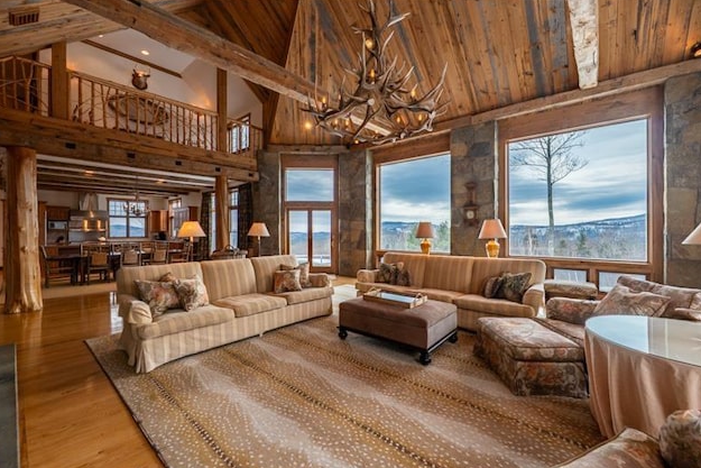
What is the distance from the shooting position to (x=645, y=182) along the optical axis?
4.73 meters

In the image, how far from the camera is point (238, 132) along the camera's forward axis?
864 cm

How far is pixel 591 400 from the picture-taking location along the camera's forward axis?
6.91ft

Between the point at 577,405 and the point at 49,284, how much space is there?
9.88m

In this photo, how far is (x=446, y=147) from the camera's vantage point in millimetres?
6828

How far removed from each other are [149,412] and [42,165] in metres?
7.48

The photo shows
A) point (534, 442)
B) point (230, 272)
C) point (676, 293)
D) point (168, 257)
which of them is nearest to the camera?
point (534, 442)

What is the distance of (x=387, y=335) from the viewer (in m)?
3.18

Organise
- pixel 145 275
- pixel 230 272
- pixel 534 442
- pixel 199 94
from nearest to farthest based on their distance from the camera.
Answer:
1. pixel 534 442
2. pixel 145 275
3. pixel 230 272
4. pixel 199 94

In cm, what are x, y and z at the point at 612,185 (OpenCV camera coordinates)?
(430, -79, 501)

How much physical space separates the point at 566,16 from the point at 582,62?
27.4 inches

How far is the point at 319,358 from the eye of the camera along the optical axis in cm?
308

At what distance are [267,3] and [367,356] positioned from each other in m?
7.02

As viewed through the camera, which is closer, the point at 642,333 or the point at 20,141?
the point at 642,333

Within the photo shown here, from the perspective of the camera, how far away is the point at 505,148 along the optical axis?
605cm

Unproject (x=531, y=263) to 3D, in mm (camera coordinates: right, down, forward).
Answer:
(2390, 389, 4040)

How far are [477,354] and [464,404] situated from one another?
0.96 metres

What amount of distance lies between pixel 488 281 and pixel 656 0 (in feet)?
14.0

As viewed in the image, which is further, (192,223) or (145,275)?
(192,223)

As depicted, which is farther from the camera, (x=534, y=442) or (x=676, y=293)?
(x=676, y=293)

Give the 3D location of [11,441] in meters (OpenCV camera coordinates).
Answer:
(-2.08, 1.27, 1.84)

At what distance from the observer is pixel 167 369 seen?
282cm

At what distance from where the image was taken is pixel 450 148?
21.8 ft
